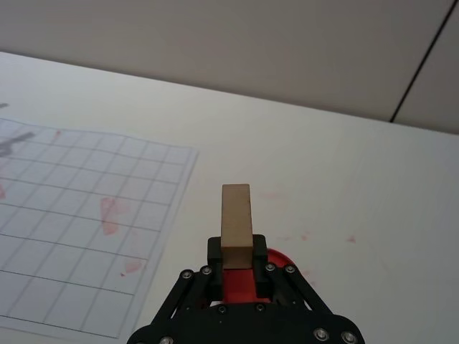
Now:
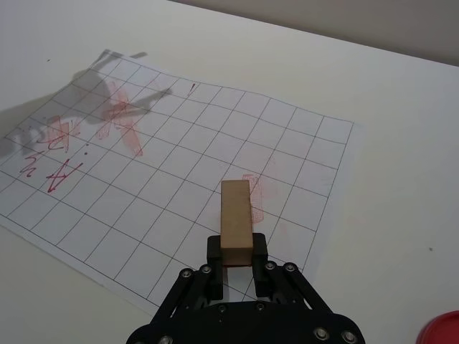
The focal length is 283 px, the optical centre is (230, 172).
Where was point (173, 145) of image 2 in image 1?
[37, 184]
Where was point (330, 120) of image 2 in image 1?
[173, 148]
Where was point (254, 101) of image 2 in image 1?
[111, 141]
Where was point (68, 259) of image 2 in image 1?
out of view
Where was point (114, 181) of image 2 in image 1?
out of view
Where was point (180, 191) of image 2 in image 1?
[43, 222]
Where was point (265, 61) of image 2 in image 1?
[122, 109]
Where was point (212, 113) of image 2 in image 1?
[74, 154]
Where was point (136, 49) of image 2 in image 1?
out of view
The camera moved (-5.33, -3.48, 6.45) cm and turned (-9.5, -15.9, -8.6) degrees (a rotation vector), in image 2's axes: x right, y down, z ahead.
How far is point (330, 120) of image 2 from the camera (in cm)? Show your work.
Same point in image 1: (173, 148)
Lens distortion: small
Without the rotation = (173, 148) rotated by (9.5, 15.9, 8.6) degrees = (260, 98)
Parallax in x = 260 − 330 = -70 px
Pixels from centre = 260 − 230 = 30 px
Depth = (focal length × move right − pixels from centre × move ahead) / parallax = (283 × (-5.33) − 30 × 6.45) / (-70) = (-1508.39 − 193.5) / (-70) = -1701.89 / (-70) = 24.3 cm
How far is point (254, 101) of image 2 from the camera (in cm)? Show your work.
Same point in image 1: (111, 141)
Lens distortion: small
Without the rotation = (111, 141) rotated by (9.5, 15.9, 8.6) degrees = (202, 85)
Parallax in x = 202 − 254 = -52 px
Pixels from centre = 202 − 230 = -28 px
Depth = (focal length × move right − pixels from centre × move ahead) / parallax = (283 × (-5.33) − (-28) × 6.45) / (-52) = (-1508.39 − (-180.6)) / (-52) = -1327.79 / (-52) = 25.5 cm
